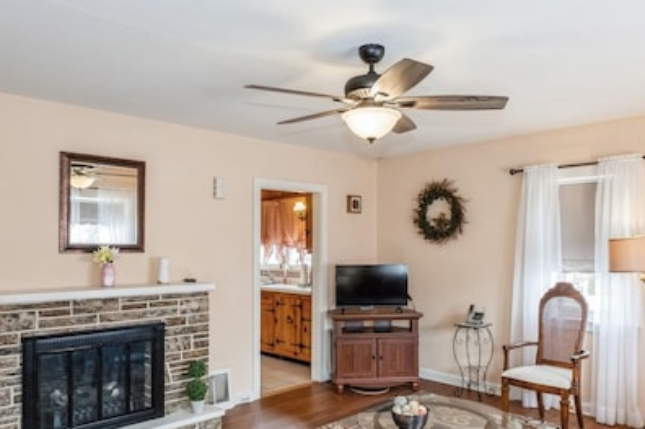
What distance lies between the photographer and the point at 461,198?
5529mm

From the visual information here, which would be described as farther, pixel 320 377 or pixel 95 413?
pixel 320 377

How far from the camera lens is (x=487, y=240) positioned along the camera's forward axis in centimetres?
532

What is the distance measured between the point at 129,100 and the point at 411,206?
337cm

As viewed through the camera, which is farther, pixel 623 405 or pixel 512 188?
pixel 512 188

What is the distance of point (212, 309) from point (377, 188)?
266cm

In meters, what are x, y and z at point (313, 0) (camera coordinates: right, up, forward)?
(-0.04, 0.93, 2.30)

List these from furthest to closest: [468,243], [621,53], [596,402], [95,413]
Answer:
1. [468,243]
2. [596,402]
3. [95,413]
4. [621,53]

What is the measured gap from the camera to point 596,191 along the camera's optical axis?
4531 millimetres

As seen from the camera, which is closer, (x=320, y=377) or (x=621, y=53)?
(x=621, y=53)

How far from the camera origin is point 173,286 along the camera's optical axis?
4124 millimetres

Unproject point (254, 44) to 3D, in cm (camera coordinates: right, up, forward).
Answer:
(-36, 89, 279)

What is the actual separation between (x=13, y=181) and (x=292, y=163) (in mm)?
2636

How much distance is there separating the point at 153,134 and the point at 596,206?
12.7 ft

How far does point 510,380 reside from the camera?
4.11 metres

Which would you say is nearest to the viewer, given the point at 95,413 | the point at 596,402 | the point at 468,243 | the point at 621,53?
the point at 621,53

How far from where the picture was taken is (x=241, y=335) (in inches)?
195

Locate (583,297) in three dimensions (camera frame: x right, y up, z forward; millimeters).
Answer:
(2232, -714, 4412)

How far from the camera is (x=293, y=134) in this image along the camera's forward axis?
4.97 metres

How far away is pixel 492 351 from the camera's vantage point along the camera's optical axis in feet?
17.2

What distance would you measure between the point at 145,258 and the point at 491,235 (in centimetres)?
335

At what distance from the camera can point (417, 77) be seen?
240 cm

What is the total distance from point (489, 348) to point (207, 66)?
12.9 feet
